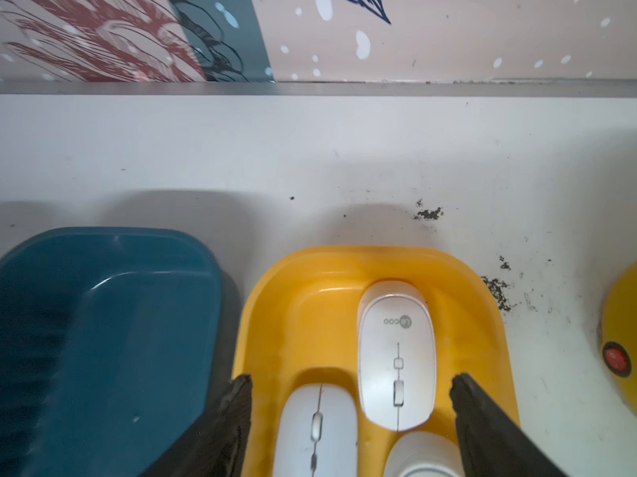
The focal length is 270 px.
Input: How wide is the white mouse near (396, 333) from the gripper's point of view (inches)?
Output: approximately 2.2 in
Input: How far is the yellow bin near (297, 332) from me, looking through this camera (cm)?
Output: approximately 22.3 cm
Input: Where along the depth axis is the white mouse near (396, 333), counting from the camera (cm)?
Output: approximately 19.6 cm
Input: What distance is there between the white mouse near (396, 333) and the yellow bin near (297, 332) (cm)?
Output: approximately 8.2 cm
